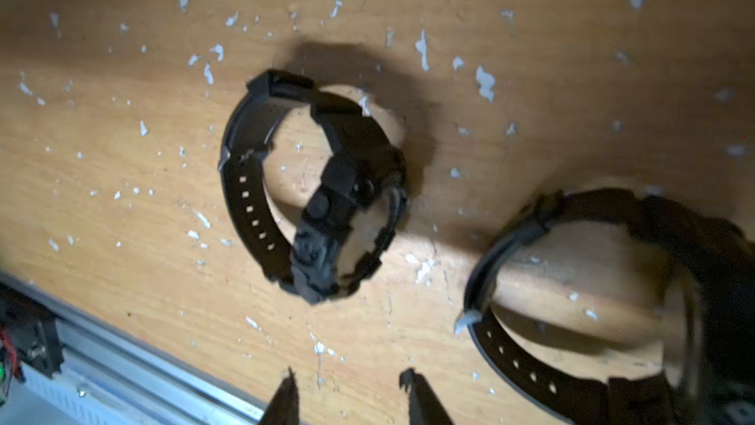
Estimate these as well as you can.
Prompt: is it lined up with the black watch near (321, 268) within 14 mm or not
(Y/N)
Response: N.

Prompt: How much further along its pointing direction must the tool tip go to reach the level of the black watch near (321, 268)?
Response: 20 mm.

